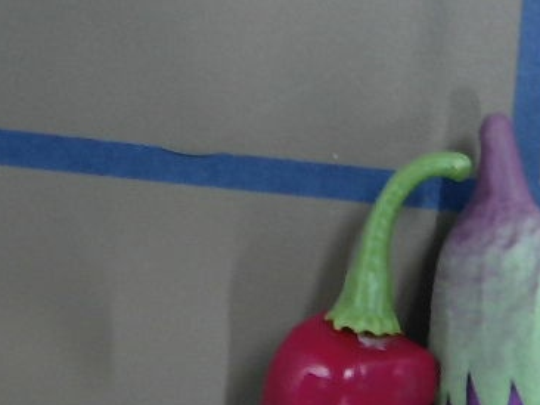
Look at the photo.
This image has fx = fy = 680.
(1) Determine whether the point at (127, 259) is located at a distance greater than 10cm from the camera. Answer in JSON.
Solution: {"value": true}
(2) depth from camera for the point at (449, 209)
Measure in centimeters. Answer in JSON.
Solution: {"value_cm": 19.4}
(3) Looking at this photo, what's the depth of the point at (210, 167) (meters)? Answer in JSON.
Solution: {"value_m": 0.193}
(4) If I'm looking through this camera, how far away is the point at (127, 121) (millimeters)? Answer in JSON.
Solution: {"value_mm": 192}
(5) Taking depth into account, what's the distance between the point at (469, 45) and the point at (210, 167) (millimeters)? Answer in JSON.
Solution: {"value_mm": 81}
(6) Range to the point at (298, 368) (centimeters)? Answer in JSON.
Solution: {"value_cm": 16.5}
